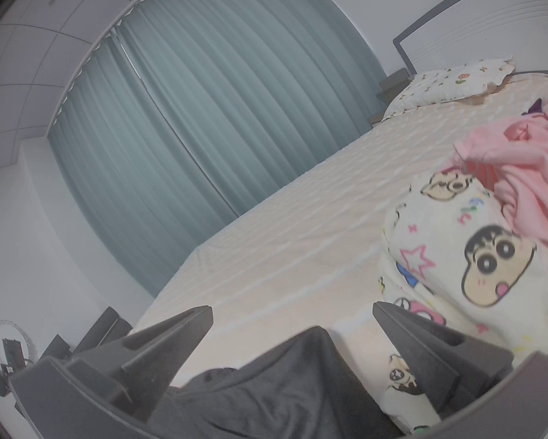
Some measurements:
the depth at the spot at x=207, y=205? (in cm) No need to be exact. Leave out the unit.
145
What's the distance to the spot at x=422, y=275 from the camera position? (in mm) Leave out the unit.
82
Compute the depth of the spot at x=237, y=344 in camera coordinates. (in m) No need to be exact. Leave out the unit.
0.21
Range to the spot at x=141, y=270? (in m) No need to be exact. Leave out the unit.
1.75
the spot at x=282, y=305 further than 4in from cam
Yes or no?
yes
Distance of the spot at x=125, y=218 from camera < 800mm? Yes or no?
no
